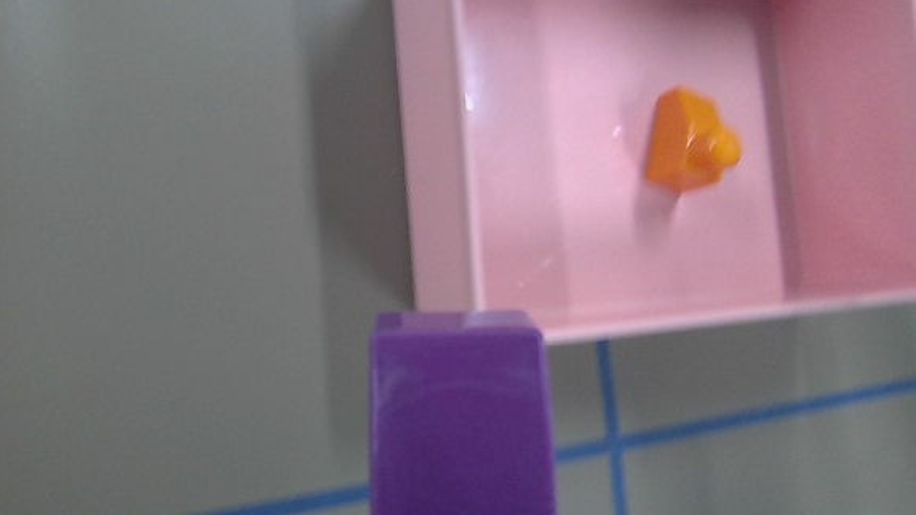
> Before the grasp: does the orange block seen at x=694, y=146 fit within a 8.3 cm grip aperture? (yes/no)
yes
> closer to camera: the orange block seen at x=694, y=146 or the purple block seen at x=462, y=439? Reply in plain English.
Of the orange block seen at x=694, y=146 and the purple block seen at x=462, y=439, the lower depth value goes to the purple block.
